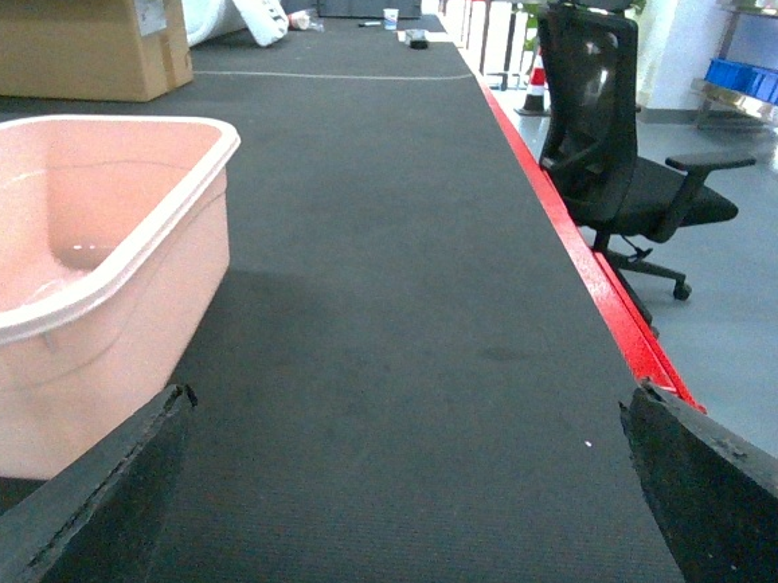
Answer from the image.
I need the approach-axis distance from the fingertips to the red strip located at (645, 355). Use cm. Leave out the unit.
28.2

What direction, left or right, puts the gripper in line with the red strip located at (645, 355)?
right

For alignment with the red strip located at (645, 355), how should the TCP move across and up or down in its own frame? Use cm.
22.7 right, 20.8 down

